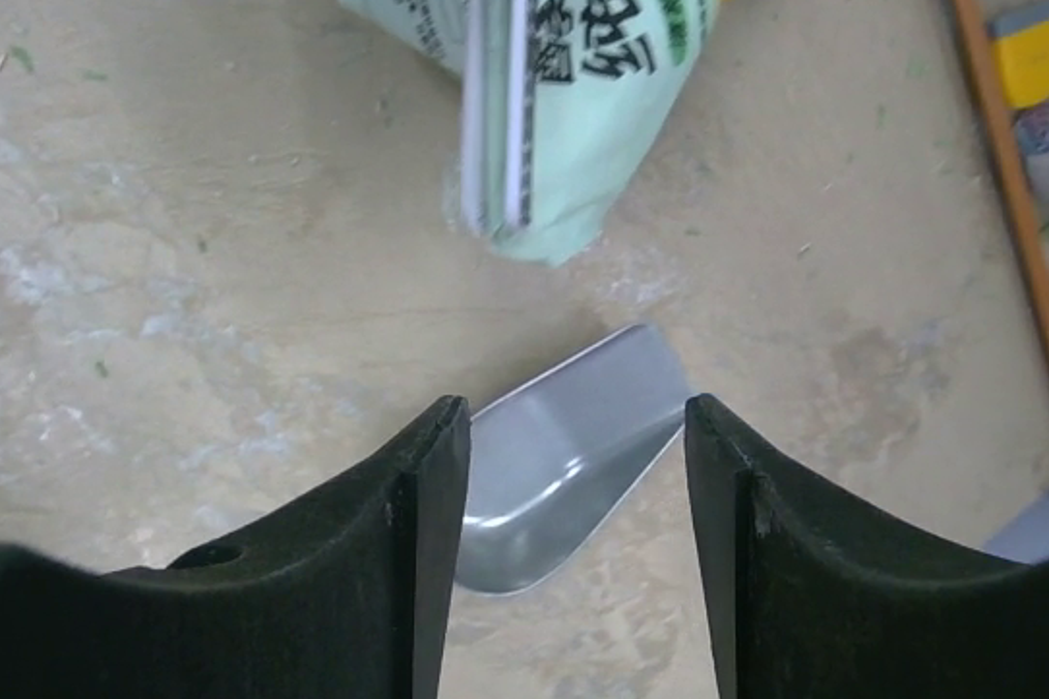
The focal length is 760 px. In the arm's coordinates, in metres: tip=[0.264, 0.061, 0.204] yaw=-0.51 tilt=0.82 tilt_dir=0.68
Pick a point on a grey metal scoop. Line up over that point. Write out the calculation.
Grey metal scoop: at (562, 446)
Spot straight below the gripper: (411, 301)
Error right in the image ≈ 0.069 m
Error up in the image ≈ -0.074 m
Image right, in the arm's axes = (cos(yaw), sin(yaw)) = (cos(-0.51), sin(-0.51)) = (0.873, -0.488)
Image up, in the arm's axes = (-sin(yaw), cos(yaw)) = (0.488, 0.873)
Move = error right × image right + error up × image up = 0.069 × (0.873, -0.488) + (-0.074) × (0.488, 0.873) = (0.024, -0.098) m
Target = tip + move = (0.264, 0.061) + (0.024, -0.098) = (0.288, -0.037) m
Distance to move = √(0.024² + (-0.098)²) = 0.101 m
Already lined up (within 0.02 m)? 0.101 ≥ 0.02, so no
